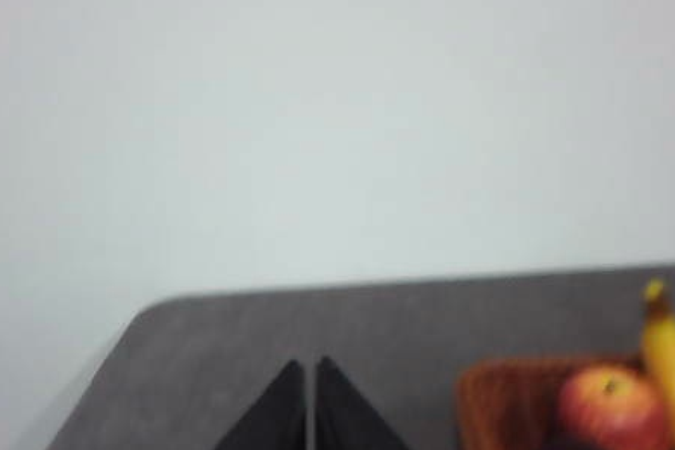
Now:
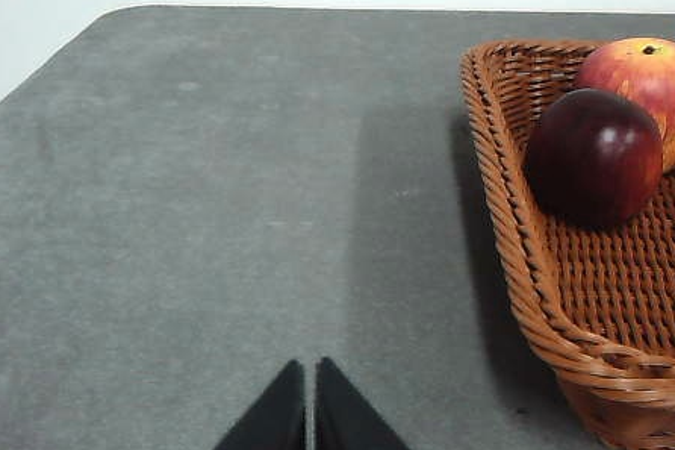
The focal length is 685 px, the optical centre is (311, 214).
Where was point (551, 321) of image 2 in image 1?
out of view
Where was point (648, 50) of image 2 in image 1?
[609, 388]
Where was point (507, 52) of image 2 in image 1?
[493, 375]
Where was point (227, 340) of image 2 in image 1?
out of view
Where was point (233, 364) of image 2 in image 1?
out of view
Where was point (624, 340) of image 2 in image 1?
out of view
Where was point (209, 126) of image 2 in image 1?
hidden
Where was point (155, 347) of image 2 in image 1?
out of view
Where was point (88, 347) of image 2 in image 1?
out of view
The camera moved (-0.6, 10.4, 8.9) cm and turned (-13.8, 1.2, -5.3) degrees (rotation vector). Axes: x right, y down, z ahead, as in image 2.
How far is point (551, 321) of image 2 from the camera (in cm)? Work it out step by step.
In image 1: out of view, so can't triangulate
Depth by eye: about 21.8 cm
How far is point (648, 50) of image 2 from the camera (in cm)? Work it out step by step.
In image 1: (609, 388)
Lens distortion: small
With the camera's turn undone = (609, 388) rotated by (13.8, -1.2, 5.3) degrees = (573, 244)
Parallax in y = 244 - 50 = 194 px
Pixels from centre = 244 - 214 = 30 px
Depth = (focal length * move down - pixels from centre * move ahead) / parallax = (685 * 10.4 - 30 * 8.9) / 194 = (7124 - 267) / 194 = 6857 / 194 = 35.3 cm
